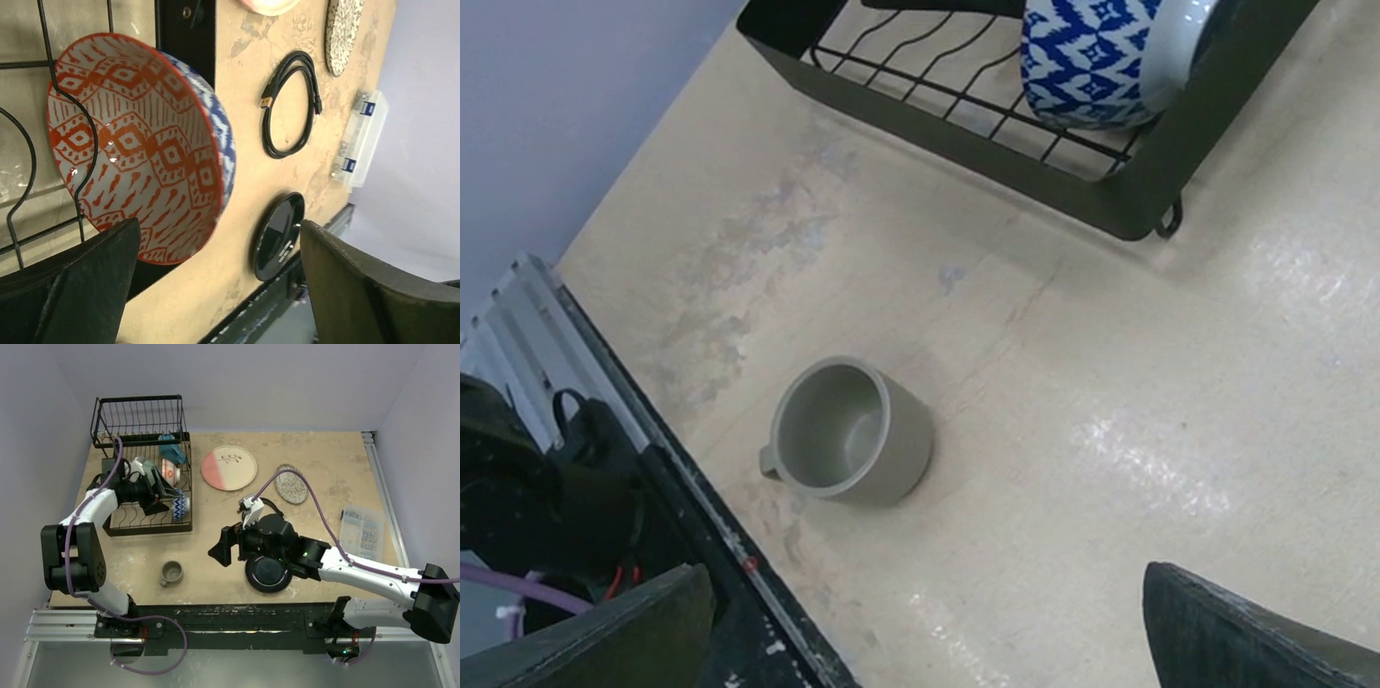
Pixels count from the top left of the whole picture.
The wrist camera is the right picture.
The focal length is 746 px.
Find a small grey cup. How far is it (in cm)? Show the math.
Position in the image: (850, 430)
Opposite edges: (780, 404), (925, 470)
Apparent span = √((925 − 780)² + (470 − 404)²) = 159 px
True span ≈ 7.7 cm
Distance from the camera = focal length × true span / apparent span = 746 × 7.7 / 159 = 36.1 cm
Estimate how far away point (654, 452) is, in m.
0.465
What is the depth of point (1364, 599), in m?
0.260
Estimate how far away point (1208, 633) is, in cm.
10.9
